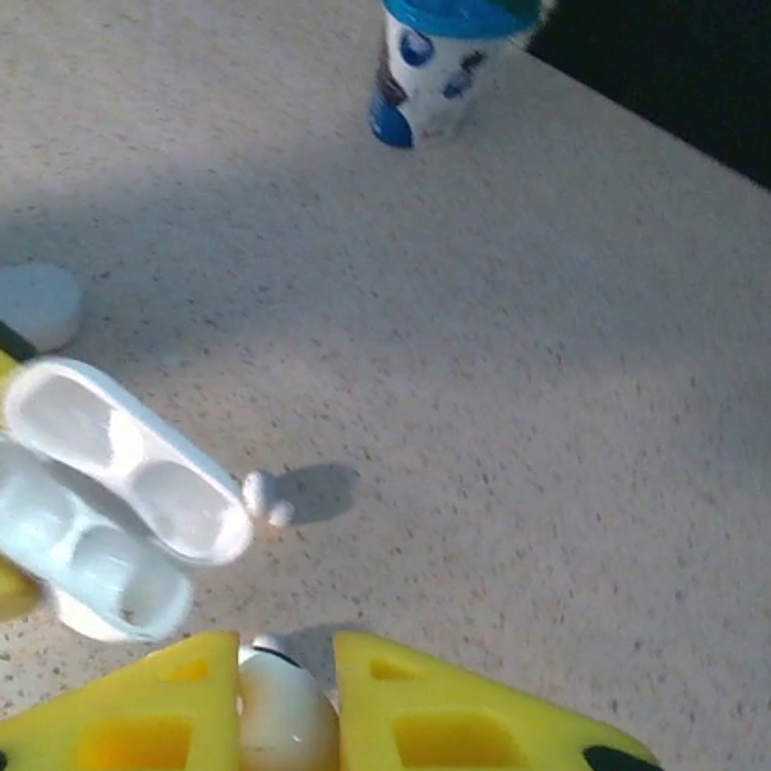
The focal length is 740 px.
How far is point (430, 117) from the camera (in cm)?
46.7
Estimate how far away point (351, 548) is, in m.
0.329
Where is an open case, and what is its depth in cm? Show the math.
Location: (85, 503)
Opposite edges: (1, 423), (192, 586)
Span in the image = √((192 - 1)² + (586 - 423)²) = 251 px
True span ≈ 5.4 cm
Depth = focal length · true span / span in the image = 740 · 5.4 / 251 = 15.9 cm
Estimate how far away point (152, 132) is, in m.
0.462
